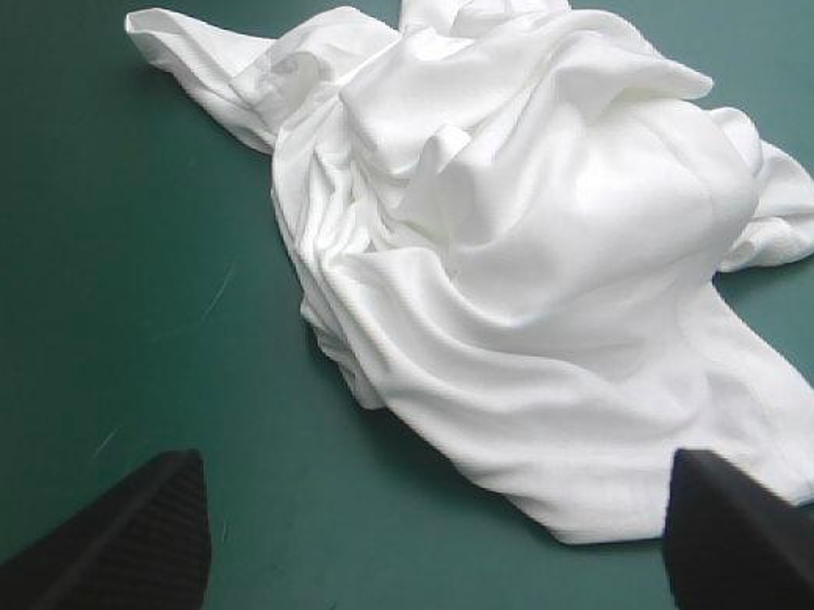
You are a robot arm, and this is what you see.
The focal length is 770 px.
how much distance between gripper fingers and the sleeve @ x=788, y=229 26.4 cm.
